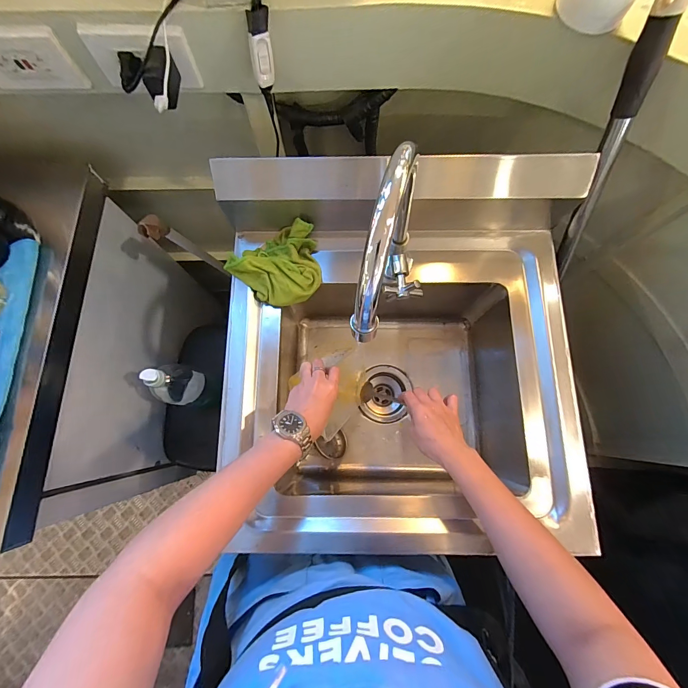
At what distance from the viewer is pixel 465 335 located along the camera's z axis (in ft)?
2.294

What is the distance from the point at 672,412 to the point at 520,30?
0.735 metres

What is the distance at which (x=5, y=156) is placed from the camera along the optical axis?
60.5 centimetres

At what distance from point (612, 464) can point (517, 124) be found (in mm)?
768

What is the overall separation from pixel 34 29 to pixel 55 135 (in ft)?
0.970

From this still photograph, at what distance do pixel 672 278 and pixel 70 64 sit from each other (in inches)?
38.03

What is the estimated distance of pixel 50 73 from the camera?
0.434 m

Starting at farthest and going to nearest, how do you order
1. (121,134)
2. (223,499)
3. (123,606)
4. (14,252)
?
(121,134), (14,252), (223,499), (123,606)

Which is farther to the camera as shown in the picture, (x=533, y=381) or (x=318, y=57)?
(x=533, y=381)

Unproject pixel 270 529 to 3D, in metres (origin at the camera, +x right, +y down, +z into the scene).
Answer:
(-0.097, 0.245, 0.448)

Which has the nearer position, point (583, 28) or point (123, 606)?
point (123, 606)

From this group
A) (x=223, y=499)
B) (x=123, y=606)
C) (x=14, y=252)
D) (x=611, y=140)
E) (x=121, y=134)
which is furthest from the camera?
(x=121, y=134)

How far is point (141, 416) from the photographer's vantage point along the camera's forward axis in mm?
768

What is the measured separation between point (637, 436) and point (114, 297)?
3.757ft

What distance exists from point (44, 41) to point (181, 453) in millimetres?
764

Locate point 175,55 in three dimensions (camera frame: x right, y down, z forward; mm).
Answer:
(-205, -352, 413)

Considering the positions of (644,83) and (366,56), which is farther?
(366,56)

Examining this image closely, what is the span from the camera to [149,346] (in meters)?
0.793

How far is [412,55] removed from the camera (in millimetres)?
437

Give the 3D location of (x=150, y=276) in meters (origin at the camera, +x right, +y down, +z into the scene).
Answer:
(-0.447, -0.155, 0.780)

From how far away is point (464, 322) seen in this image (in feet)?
2.306

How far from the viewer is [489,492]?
39.6 centimetres

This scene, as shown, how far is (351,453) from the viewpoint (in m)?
0.678
